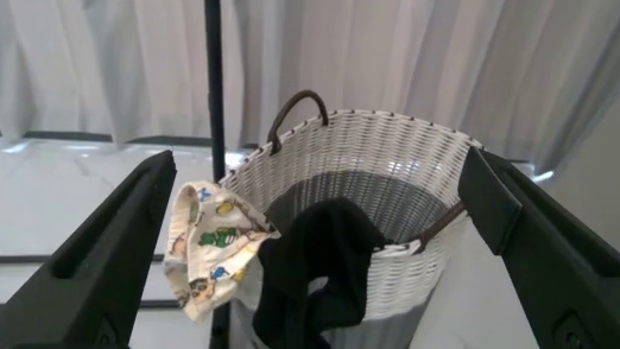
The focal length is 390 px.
Pixel [475, 277] to pixel [609, 62], how far, in feet? 2.7
Say how much deeper pixel [580, 80] sits than pixel [475, 277]. In feet, please. 0.8
Distance, pixel [600, 127] to pixel [386, 42], in feet? 2.1
Pixel [137, 71] and pixel [600, 127]: which is further from the camera? pixel [137, 71]
